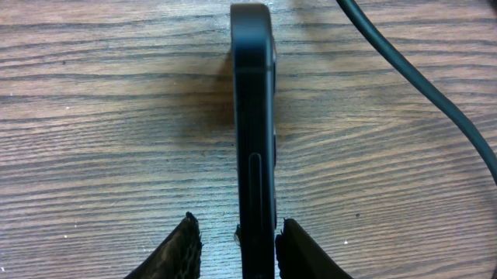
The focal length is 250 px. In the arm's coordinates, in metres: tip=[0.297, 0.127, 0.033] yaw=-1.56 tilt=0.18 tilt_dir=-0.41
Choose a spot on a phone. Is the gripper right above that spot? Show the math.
Phone: at (252, 41)
Going straight down, the gripper lands at: (245, 230)
Error right in the picture ≈ 0.001 m
Error up in the picture ≈ 0.065 m
Picture right, in the arm's axes = (cos(yaw), sin(yaw)) = (cos(-1.56), sin(-1.56)) = (0.011, -1.000)
Picture up, in the arm's axes = (-sin(yaw), cos(yaw)) = (1.000, 0.011)
Move = error right × picture right + error up × picture up = 0.001 × (0.011, -1.000) + 0.065 × (1.000, 0.011) = (0.065, 0.000) m
Goal = tip + move = (0.297, 0.127) + (0.065, 0.000) = (0.362, 0.127) m
Length of the move = √(0.065² + 0.000²) = 0.065 m
Lined up (within 0.02 m)? 0.065 ≥ 0.02, so no
